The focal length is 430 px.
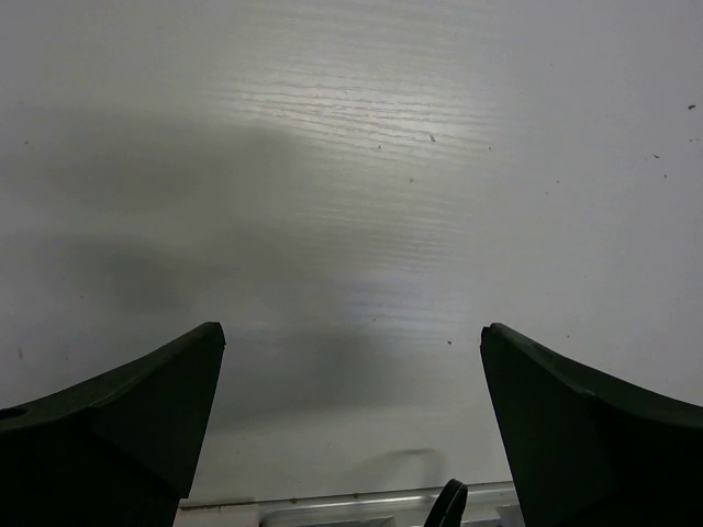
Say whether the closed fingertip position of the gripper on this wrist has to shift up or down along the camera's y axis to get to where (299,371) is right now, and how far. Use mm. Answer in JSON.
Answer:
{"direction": "down", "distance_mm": 27}

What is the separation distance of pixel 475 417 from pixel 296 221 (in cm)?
14.4

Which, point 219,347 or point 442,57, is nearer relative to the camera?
point 219,347

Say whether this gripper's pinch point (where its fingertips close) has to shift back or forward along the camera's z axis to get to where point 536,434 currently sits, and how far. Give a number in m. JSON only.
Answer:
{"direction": "back", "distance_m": 0.043}

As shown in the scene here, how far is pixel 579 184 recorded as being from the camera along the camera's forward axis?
209 millimetres

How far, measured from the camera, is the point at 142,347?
0.616ft

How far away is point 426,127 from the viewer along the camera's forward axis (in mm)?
187

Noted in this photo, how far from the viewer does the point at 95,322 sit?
18.1 cm

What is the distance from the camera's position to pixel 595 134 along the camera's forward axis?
0.204 m

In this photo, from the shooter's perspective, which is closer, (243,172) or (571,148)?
(243,172)

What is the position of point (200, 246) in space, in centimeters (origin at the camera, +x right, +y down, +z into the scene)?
(-6.7, -0.9, 18.1)

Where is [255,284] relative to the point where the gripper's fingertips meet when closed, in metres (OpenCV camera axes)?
(-0.043, -0.015, 0.041)

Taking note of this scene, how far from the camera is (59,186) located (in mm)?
165

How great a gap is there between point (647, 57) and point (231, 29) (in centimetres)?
18.7

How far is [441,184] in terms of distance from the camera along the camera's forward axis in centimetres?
19.5

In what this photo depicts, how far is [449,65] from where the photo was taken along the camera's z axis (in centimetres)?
18.2

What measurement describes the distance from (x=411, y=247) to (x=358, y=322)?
4.3 centimetres

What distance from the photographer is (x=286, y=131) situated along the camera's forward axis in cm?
17.6

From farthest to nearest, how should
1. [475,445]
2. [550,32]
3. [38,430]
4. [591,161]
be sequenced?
[475,445], [591,161], [550,32], [38,430]

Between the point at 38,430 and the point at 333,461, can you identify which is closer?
the point at 38,430

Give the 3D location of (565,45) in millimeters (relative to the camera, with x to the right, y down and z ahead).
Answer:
(91, -99, 190)

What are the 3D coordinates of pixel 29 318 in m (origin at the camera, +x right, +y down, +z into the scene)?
(-0.136, 0.021, 0.175)

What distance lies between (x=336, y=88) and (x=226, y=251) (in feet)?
0.269

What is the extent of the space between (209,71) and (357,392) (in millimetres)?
157

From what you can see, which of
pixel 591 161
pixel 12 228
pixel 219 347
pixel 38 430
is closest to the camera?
pixel 38 430

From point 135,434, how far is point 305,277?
11.2 centimetres

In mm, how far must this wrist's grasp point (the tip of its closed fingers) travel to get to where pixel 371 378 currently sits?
74
